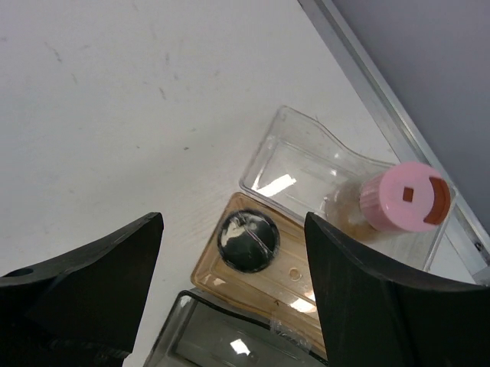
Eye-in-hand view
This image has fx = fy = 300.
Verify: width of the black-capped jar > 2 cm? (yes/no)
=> Yes
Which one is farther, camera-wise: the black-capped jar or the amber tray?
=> The amber tray
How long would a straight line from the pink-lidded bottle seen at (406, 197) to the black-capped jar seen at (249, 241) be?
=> 10.4 cm
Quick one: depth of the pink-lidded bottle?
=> 19.1 cm
